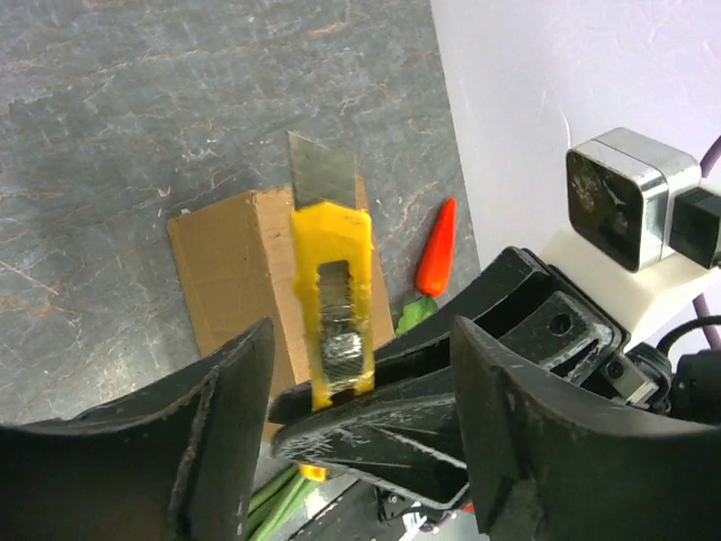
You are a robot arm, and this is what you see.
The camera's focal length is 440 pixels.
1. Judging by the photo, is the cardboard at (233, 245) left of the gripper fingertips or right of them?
Left
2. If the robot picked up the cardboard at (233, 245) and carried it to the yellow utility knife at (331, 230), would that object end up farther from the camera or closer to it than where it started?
Closer
